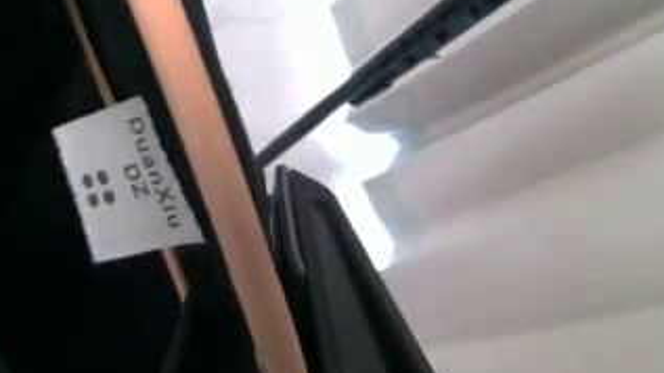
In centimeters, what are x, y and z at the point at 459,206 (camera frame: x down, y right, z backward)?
(3.5, 21.5, -124.0)

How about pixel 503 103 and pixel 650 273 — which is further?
pixel 503 103

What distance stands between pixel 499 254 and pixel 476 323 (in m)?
0.118

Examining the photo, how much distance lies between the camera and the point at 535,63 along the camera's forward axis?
116.4 cm

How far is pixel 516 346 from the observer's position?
3.495 feet

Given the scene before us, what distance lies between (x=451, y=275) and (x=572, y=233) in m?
0.222

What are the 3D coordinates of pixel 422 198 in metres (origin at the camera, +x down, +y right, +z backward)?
(0.022, 0.158, -1.300)

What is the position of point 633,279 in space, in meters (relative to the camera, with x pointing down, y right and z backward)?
(0.120, 0.377, -0.937)

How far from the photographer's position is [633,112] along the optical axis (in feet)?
3.306

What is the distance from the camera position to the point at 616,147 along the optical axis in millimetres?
1026

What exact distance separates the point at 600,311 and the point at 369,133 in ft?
1.941

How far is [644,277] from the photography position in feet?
3.044

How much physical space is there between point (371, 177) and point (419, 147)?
11.1cm

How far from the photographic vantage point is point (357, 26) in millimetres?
1462

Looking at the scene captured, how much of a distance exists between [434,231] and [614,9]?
1.481ft

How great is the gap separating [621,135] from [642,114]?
1.54 inches

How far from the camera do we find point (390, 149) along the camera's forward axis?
1393 millimetres

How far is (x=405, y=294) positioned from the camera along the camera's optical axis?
4.060ft

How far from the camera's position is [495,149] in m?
1.186
